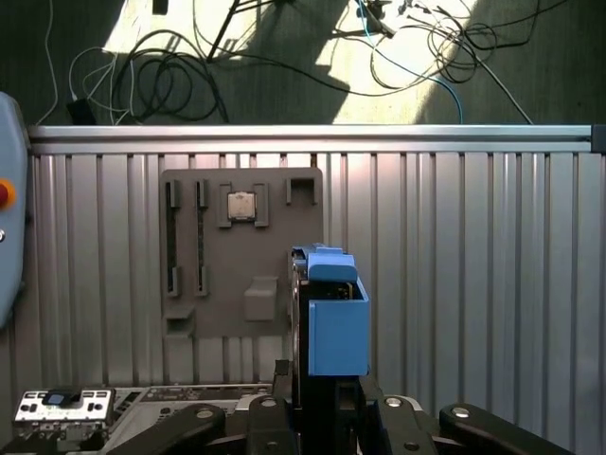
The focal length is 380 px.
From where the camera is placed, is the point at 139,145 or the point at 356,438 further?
the point at 139,145

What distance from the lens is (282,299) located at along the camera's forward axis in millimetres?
492

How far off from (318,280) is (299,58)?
4.440ft

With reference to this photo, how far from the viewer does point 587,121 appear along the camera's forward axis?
1348 mm

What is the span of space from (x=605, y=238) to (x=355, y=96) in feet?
3.237

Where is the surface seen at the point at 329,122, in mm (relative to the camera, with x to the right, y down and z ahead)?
(96, -392, 1335)

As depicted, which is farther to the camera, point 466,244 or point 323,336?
point 466,244

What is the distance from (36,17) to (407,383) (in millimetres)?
1644

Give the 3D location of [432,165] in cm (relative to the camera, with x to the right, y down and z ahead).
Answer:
(17.4, -9.0, 50.3)

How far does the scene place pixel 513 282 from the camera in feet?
1.663

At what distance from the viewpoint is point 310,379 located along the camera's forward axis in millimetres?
122

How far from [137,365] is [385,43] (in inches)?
51.11

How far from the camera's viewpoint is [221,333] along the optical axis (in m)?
0.488

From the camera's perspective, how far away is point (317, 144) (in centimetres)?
49.3

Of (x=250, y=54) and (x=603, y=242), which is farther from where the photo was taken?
(x=250, y=54)

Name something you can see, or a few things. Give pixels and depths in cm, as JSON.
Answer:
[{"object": "disk", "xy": [337, 326], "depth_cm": 11.7}, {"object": "grey holder plate", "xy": [214, 283], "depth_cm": 48.5}, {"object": "floor", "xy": [531, 57], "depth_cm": 133.5}, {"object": "square processor chip", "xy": [241, 205], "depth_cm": 47.1}, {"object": "ribbed metal worktop", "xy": [474, 283], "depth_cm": 50.5}]

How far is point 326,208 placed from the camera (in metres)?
0.498

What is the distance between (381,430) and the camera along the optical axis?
3.84 inches
